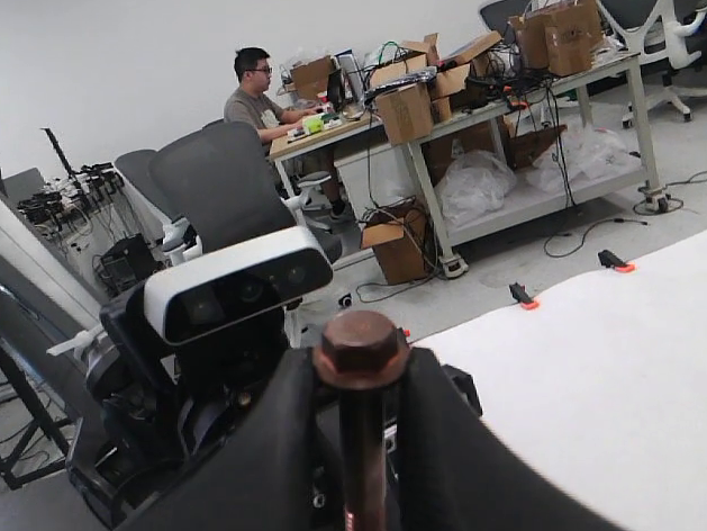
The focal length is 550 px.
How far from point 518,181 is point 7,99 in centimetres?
410.6

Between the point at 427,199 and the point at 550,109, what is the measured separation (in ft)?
2.679

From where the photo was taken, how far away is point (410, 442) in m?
0.100

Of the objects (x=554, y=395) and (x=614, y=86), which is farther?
(x=614, y=86)

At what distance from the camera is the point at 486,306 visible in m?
2.393

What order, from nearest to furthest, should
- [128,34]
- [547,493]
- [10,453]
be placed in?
[547,493]
[10,453]
[128,34]

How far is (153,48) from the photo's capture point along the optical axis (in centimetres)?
436.6

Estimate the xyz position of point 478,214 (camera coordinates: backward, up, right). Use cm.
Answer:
(-282.1, 26.6, 64.8)

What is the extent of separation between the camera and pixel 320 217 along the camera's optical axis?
3.803 meters

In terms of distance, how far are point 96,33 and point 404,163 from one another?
2904mm

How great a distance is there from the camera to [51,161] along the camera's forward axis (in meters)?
4.652

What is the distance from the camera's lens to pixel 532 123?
3055 millimetres

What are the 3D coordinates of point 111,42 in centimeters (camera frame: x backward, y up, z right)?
(-432.4, 177.3, -191.9)

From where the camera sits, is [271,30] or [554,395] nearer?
[554,395]

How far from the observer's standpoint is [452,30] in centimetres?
456.4

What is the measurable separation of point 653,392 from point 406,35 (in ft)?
14.816

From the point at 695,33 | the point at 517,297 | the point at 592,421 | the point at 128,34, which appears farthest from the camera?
the point at 128,34

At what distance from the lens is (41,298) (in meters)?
0.401

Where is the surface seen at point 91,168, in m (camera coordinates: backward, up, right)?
(-4.629, 0.822, -2.208)

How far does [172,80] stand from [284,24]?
102.9 cm

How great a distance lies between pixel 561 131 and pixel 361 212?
46.50 inches

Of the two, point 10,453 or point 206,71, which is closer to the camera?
point 10,453

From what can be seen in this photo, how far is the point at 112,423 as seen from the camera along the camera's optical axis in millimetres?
327
